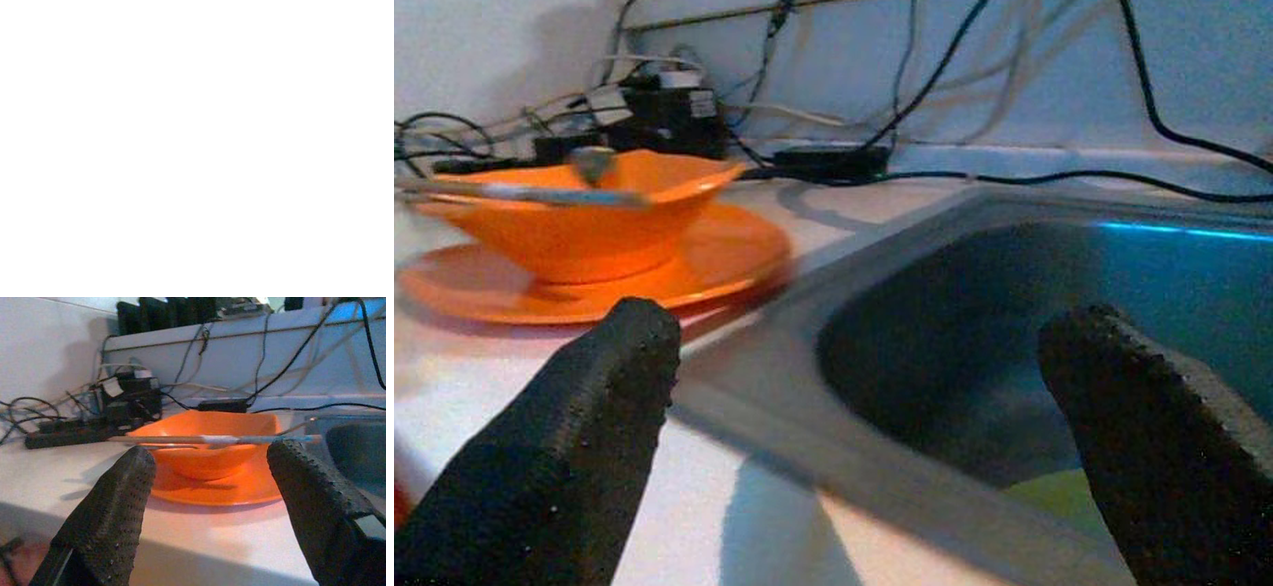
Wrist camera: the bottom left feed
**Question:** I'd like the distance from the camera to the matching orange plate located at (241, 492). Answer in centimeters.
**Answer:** Estimated at 26.4 cm.

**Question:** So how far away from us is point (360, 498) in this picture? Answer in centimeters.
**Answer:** Looks like 6.2 cm.

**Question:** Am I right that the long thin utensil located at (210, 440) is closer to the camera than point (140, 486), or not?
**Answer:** no

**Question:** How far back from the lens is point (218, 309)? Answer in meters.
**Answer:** That's 0.643 m.

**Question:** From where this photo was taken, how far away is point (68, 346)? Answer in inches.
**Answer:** Depth: 27.1 in.

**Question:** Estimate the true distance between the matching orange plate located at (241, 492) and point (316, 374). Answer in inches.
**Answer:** That's roughly 17.6 in.

